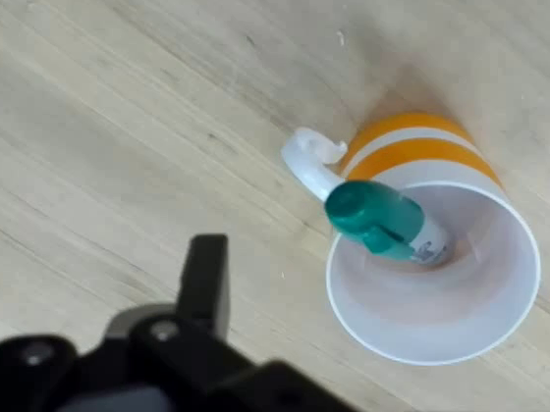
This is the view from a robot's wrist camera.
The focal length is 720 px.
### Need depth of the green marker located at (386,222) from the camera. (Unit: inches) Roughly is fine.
Around 8 in.

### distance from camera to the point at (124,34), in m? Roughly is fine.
Around 0.30 m.

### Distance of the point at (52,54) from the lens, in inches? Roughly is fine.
It's 12 in away.

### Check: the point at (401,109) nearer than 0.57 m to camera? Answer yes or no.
yes

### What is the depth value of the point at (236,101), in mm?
I'd estimate 312 mm.

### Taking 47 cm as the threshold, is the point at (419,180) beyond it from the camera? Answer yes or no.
no

